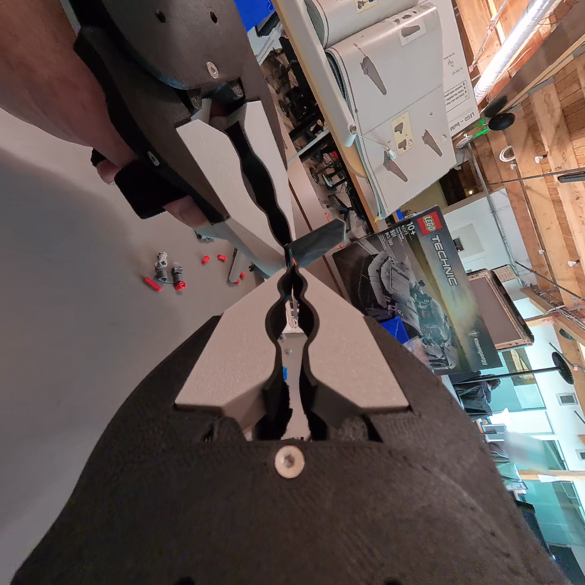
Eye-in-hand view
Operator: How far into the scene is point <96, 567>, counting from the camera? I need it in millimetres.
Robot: Approx. 37 mm
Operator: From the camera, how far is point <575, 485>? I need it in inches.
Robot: Approx. 185.7 in
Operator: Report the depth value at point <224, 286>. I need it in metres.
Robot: Approx. 0.289 m
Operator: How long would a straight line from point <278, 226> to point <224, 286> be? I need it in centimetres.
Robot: Approx. 15.2 cm
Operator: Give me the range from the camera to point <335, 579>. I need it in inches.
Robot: Approx. 1.4 in
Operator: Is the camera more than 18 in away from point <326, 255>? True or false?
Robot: True
